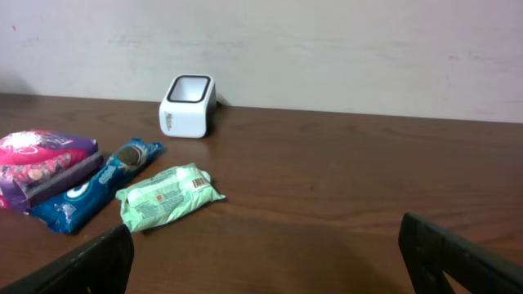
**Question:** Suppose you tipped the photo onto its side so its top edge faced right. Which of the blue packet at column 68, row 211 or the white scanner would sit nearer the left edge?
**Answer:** the blue packet

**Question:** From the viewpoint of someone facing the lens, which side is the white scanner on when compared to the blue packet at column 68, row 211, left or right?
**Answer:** left

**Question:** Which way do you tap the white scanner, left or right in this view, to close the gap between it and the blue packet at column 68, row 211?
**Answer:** left

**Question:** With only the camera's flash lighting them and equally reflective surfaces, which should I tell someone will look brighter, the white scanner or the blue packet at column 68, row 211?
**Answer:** the blue packet

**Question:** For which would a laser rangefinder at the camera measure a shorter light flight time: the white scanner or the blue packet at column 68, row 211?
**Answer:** the blue packet

